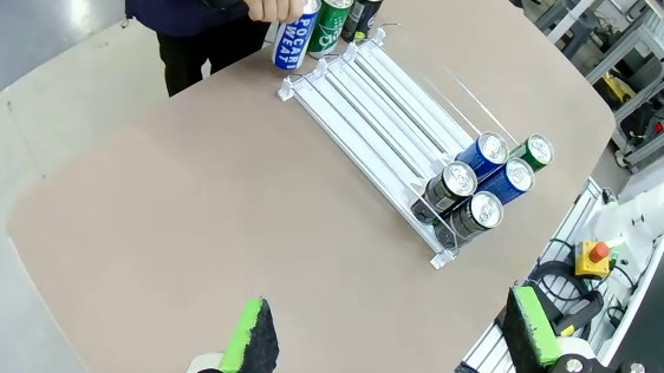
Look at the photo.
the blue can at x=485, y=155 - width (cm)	6
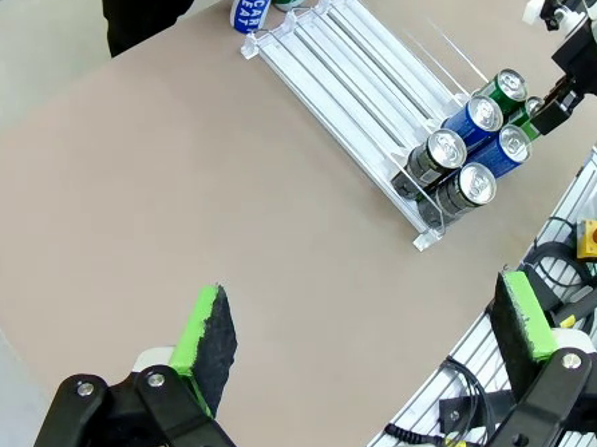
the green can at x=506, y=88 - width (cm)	5
